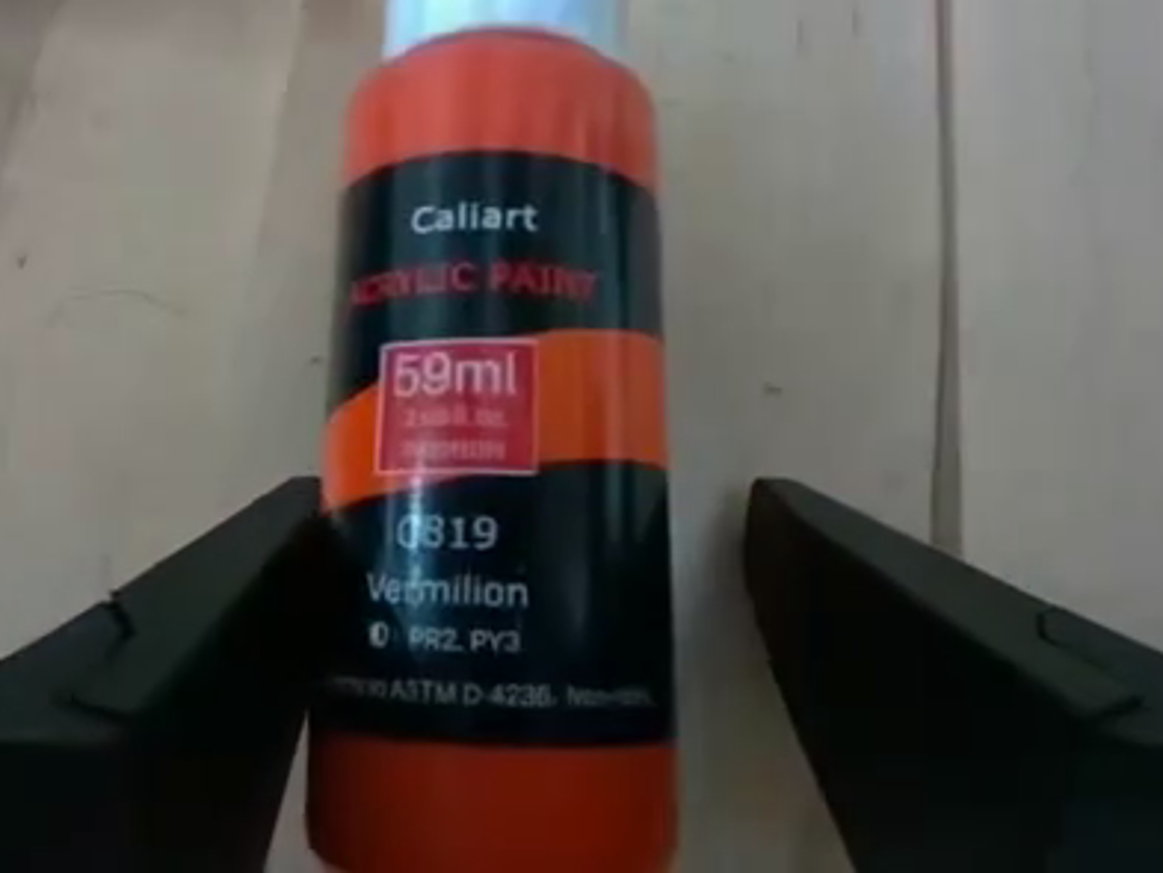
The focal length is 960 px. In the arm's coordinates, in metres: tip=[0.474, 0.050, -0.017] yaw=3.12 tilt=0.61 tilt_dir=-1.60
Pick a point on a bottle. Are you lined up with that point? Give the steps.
Bottle: pixel (492, 711)
Going straight down, the gripper lands at: (546, 516)
Error right in the picture ≈ -0.007 m
Error up in the picture ≈ -0.018 m
Picture right, in the arm's axes = (cos(yaw), sin(yaw)) = (cos(3.12), sin(3.12)) = (-1.000, 0.022)
Picture up, in the arm's axes = (-sin(yaw), cos(yaw)) = (-0.022, -1.000)
Move = error right * picture right + error up * picture up = -0.007 * (-1.000, 0.022) + (-0.018) * (-0.022, -1.000) = (0.007, 0.018) m
Target = tip + move = (0.474, 0.050) + (0.007, 0.018) = (0.481, 0.068) m
Distance to move = sqrt(0.007^2 + 0.018^2) = 0.019 m
Lined up (within 0.02 m)? 0.019 < 0.02, so yes
